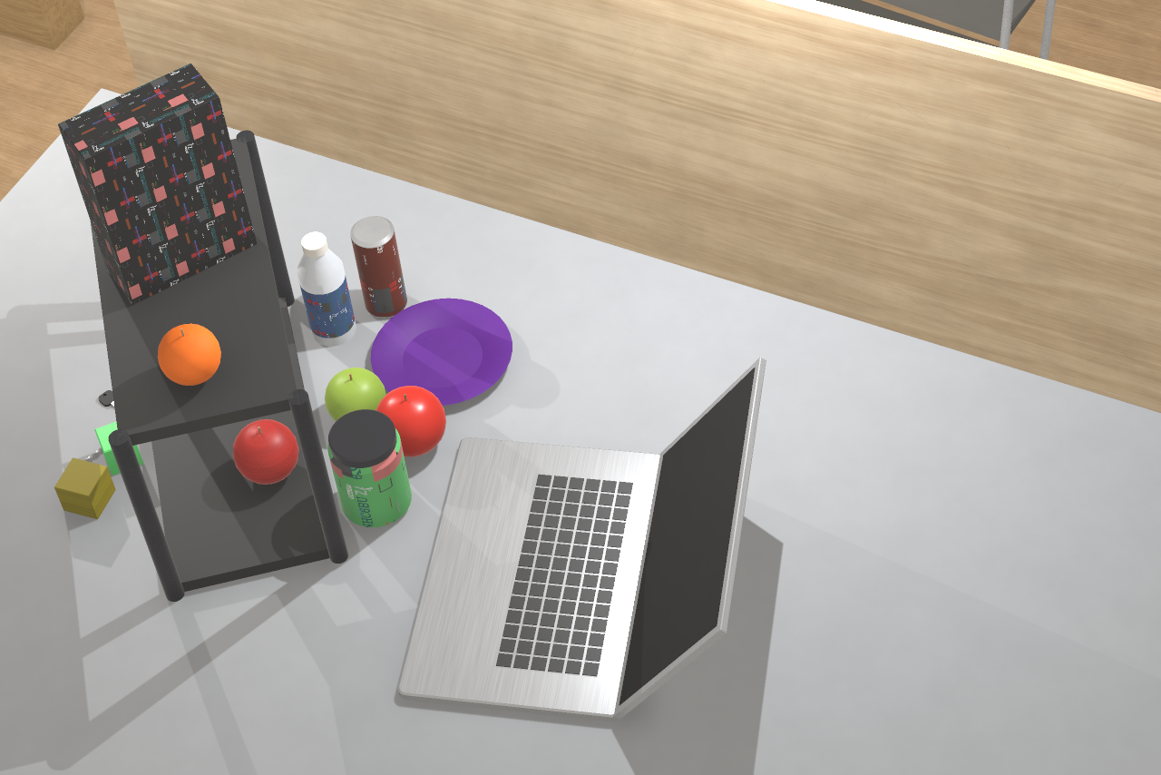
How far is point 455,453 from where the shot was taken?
101.11 inches

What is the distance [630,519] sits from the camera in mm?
2474

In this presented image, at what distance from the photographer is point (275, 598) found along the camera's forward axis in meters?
2.450

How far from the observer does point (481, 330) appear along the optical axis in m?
2.679

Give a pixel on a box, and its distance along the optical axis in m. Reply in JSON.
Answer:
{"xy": [160, 182], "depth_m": 2.277}

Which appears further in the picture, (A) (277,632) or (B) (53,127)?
(B) (53,127)

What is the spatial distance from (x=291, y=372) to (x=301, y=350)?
402 millimetres

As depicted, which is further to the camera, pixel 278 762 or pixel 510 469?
pixel 510 469

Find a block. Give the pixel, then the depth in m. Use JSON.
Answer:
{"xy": [84, 488], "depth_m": 2.512}

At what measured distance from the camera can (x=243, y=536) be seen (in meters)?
2.487

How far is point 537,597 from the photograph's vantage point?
2.413m

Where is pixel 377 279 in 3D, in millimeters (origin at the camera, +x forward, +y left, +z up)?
(2656, 247, 132)

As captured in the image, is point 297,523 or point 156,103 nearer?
point 156,103

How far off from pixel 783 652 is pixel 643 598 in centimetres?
16.2

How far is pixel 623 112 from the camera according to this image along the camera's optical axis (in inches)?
106.56

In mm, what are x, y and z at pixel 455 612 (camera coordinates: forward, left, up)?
(2408, 138, -248)

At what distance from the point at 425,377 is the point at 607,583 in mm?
387

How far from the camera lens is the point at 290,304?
107.78 inches

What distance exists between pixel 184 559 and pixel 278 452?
16.1cm
